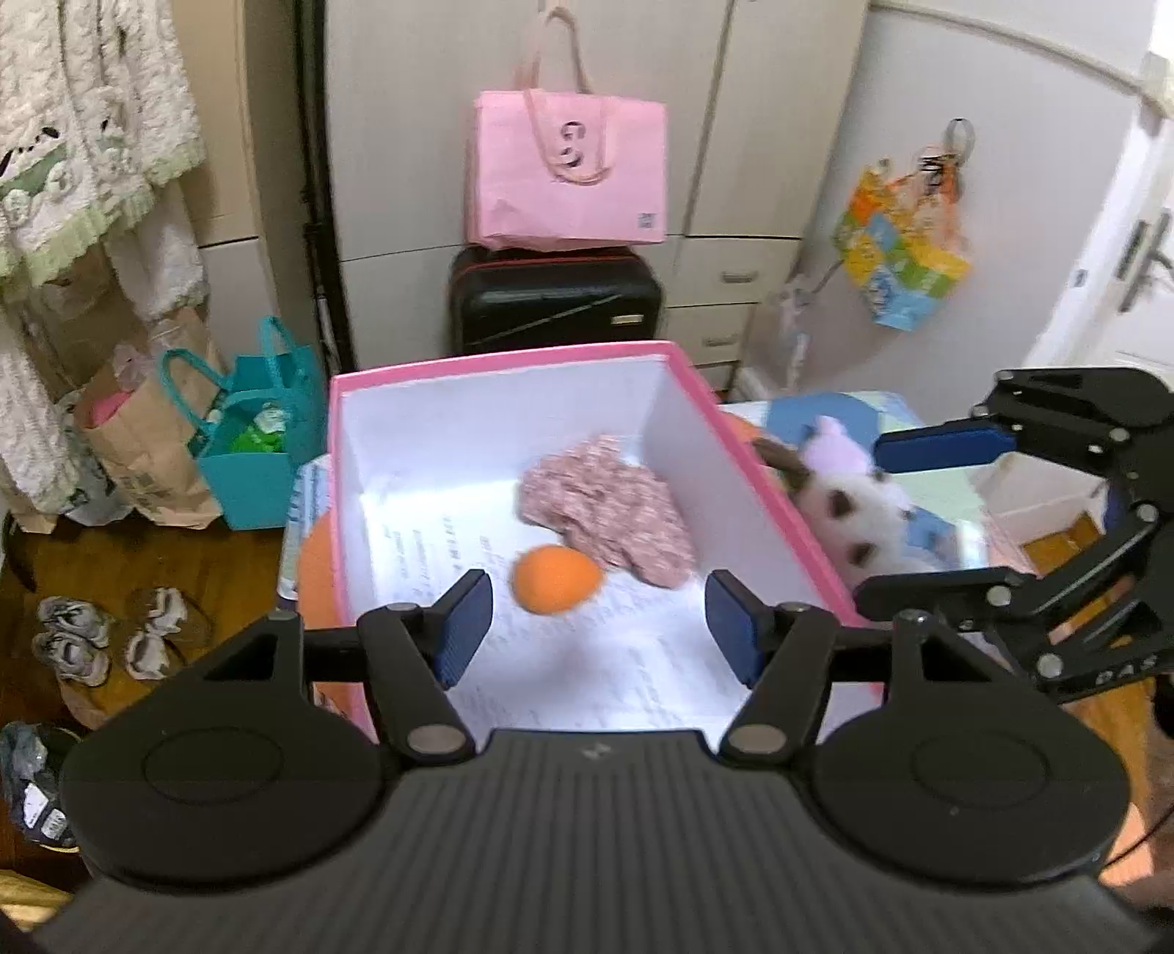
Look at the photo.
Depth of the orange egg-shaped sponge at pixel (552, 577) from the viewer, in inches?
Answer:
11.9 in
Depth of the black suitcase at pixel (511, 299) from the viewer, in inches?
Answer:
33.2 in
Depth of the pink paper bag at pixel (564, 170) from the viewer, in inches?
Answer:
31.7 in
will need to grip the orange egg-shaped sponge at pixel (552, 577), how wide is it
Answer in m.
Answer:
0.049 m
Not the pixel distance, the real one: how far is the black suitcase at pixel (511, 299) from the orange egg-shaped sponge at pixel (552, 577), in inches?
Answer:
25.0 in
